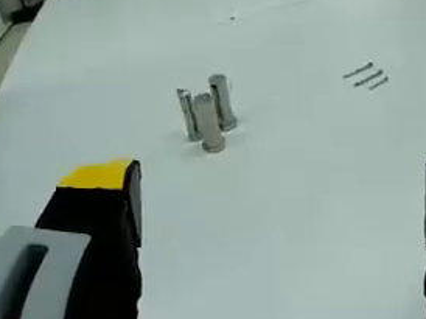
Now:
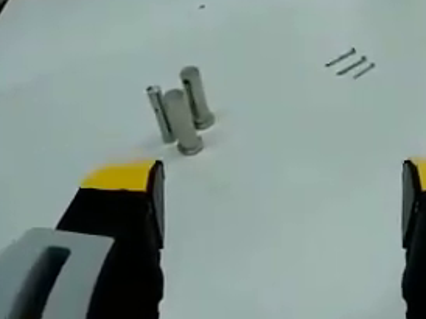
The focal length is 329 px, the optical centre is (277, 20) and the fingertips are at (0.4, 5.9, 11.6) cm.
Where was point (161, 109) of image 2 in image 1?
[190, 111]
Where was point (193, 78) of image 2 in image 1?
[220, 84]
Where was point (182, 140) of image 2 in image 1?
[207, 140]
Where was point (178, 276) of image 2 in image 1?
[196, 268]
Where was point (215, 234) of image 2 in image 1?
[232, 225]
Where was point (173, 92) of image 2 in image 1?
[202, 96]
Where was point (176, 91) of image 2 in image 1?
[205, 95]
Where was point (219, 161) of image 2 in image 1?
[243, 160]
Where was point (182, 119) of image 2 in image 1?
[209, 120]
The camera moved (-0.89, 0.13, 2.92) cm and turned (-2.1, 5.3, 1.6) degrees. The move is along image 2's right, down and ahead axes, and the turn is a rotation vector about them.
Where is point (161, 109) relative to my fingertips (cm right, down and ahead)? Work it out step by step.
Same point in image 1: (190, 111)
Lens distortion: too large to triangulate
Depth by eye ≈ 28.3 cm
Right of the camera ≈ -10.8 cm
Down from the camera ≈ 8.3 cm
From the fingertips = (right, down, depth) − fingertips = (-10.8, 8.3, 28.3) − (0.4, 5.9, 11.6) = (-11.2, 2.4, 16.7) cm
Would the fingertips close on that exact spot? no
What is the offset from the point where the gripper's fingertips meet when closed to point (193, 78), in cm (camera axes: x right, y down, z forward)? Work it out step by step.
Same point in image 1: (220, 84)
Lens distortion: small
Without the rotation = (220, 84) rotated by (2.1, -5.3, -1.6) degrees = (190, 75)
Shift in x = 190 − 193 = -3 px, too small to triangulate
Depth by eye ≈ 29.5 cm
Right of the camera ≈ -7.8 cm
Down from the camera ≈ 5.4 cm
From the fingertips = (right, down, depth) − fingertips = (-7.8, 5.4, 29.5) − (0.4, 5.9, 11.6) = (-8.2, -0.5, 17.9) cm
Would the fingertips close on that exact spot? no
